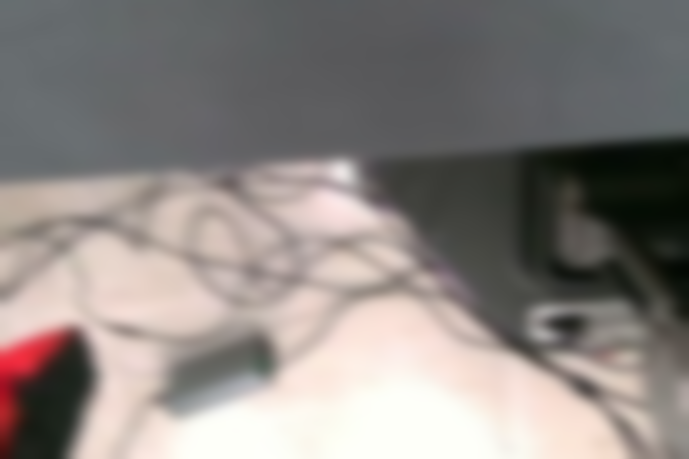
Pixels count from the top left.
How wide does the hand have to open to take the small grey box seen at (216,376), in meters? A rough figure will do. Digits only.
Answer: 0.1
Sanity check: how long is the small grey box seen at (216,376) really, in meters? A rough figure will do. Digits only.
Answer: 0.2
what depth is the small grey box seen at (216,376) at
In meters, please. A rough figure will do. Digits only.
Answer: 1.4
